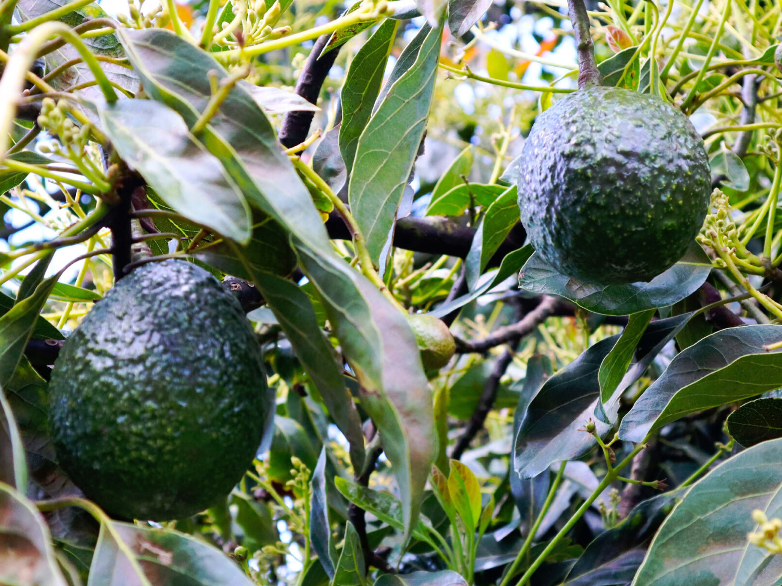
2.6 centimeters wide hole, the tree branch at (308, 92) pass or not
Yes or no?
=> yes
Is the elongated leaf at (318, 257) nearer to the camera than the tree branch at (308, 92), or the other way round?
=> It looks like the elongated leaf is nearer.
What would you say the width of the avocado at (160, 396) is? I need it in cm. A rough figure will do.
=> 7 centimeters, roughly.
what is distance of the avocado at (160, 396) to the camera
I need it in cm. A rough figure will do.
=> Roughly 36 centimeters.
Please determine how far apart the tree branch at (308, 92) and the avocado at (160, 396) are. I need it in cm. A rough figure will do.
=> I get 24 centimeters.
